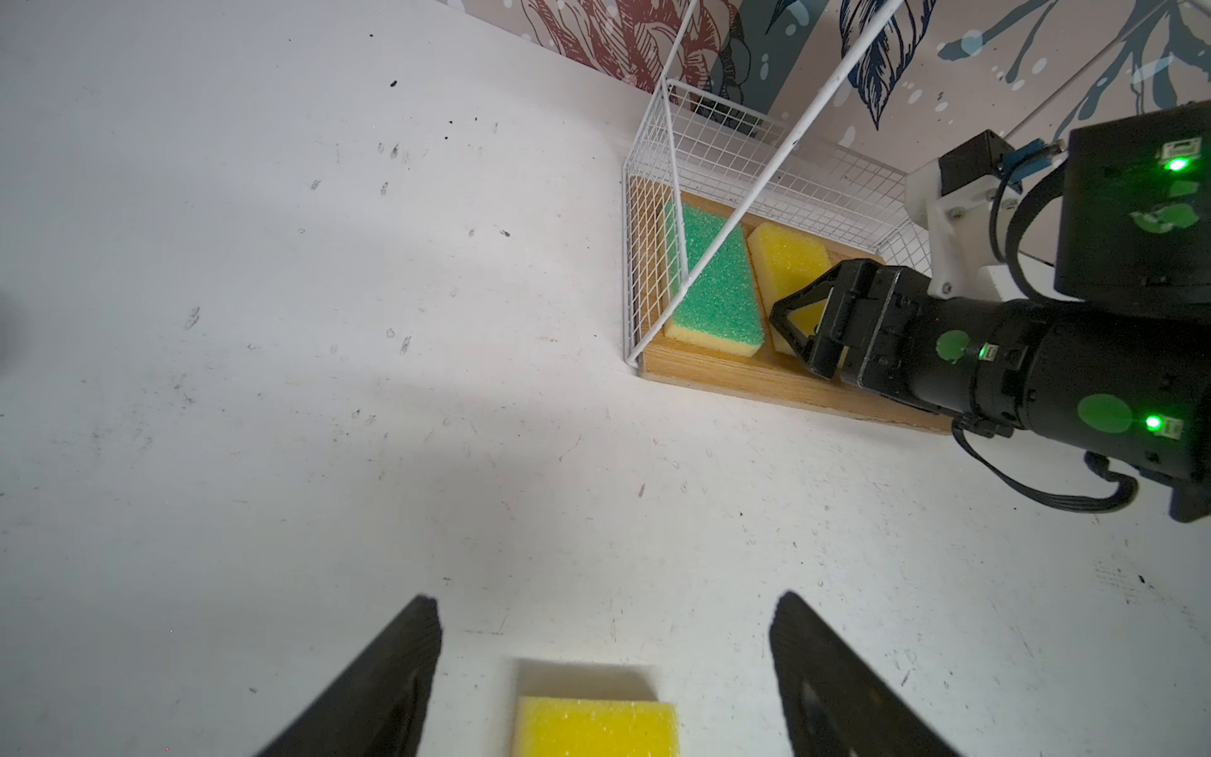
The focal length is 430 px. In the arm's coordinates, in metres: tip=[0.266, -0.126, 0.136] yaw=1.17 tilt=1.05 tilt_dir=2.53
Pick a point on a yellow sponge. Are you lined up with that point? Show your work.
Yellow sponge: at (561, 727)
Spot straight below the gripper: (505, 633)
Error right in the image: about 0.022 m
Error up in the image: about -0.031 m
Image right, in the arm's axes = (cos(yaw), sin(yaw)) = (cos(1.17), sin(1.17)) = (0.390, 0.921)
Image up, in the arm's axes = (-sin(yaw), cos(yaw)) = (-0.921, 0.390)
Move = error right * image right + error up * image up = 0.022 * (0.390, 0.921) + (-0.031) * (-0.921, 0.390) = (0.037, 0.008) m
Target = tip + move = (0.266, -0.126) + (0.037, 0.008) = (0.303, -0.118) m
Distance to move = sqrt(0.037^2 + 0.008^2) = 0.038 m
Lined up (within 0.02 m)? 0.038 >= 0.02, so no
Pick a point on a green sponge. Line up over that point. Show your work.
Green sponge: at (716, 319)
Spot straight below the gripper: (505, 633)
Error right in the image: about 0.117 m
Error up in the image: about 0.170 m
Image right, in the arm's axes = (cos(yaw), sin(yaw)) = (cos(1.17), sin(1.17)) = (0.390, 0.921)
Image up, in the arm's axes = (-sin(yaw), cos(yaw)) = (-0.921, 0.390)
Move = error right * image right + error up * image up = 0.117 * (0.390, 0.921) + 0.170 * (-0.921, 0.390) = (-0.111, 0.174) m
Target = tip + move = (0.266, -0.126) + (-0.111, 0.174) = (0.155, 0.048) m
Distance to move = sqrt((-0.111)^2 + 0.174^2) = 0.206 m
Lined up already (within 0.02 m)? 0.206 >= 0.02, so no
